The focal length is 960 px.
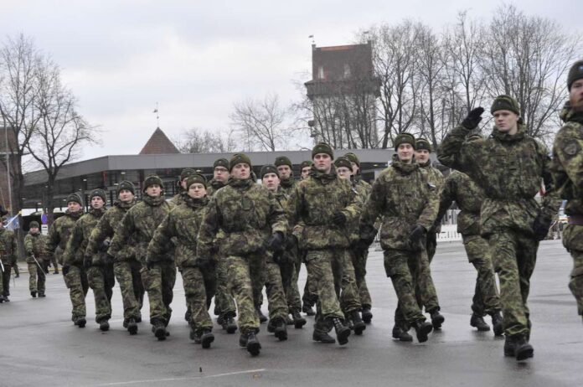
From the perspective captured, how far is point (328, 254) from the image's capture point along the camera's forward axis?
10.5 m

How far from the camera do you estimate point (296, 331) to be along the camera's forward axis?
12078mm

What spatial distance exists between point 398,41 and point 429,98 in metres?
4.23

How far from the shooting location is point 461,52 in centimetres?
5997

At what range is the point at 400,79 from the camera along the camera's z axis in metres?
62.8

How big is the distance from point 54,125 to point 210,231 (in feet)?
172

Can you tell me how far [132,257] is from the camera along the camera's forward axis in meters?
13.3

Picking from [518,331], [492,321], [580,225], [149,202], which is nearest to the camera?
[580,225]

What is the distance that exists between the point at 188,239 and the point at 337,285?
1993 mm

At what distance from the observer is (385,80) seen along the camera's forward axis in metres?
62.8

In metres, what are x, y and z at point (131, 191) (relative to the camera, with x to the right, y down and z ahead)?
(-2.32, -0.03, 13.95)

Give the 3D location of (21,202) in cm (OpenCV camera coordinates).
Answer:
(-1691, 55, 6028)

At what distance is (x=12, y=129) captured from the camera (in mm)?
62500

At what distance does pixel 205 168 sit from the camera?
52.6 metres

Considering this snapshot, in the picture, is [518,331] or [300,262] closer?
[518,331]

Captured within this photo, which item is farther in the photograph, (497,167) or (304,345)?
(304,345)

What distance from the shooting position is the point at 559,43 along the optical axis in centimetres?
5672

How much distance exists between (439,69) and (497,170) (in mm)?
53538

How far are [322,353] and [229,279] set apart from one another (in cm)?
134

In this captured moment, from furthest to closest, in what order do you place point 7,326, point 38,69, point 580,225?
1. point 38,69
2. point 7,326
3. point 580,225

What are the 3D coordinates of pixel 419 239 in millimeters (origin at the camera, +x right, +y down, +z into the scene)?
(1309, 468, 9867)

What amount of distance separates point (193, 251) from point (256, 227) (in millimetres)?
1281

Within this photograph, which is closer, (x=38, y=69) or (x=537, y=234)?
(x=537, y=234)
